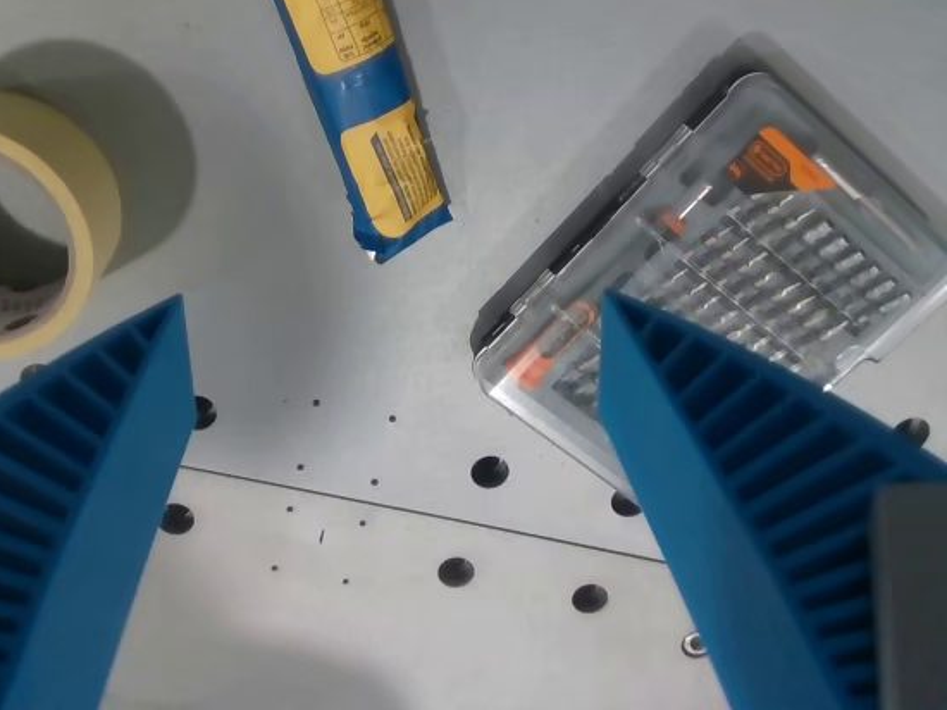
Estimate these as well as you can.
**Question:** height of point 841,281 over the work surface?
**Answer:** It's 0.019m up.

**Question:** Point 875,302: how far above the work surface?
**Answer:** Its height is 0.018m.

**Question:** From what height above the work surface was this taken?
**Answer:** The camera is at 0.417m.

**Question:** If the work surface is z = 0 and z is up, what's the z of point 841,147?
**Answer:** Its height is 0.019m.

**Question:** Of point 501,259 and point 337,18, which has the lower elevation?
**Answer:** It's point 501,259.

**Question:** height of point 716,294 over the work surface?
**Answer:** Its height is 0.019m.

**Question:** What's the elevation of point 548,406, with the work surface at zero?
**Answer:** Its height is 0.019m.

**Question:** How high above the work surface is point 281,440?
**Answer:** Its height is 0.000m.

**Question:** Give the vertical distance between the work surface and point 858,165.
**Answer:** It's 0.018m up.

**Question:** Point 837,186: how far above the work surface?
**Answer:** Its height is 0.021m.

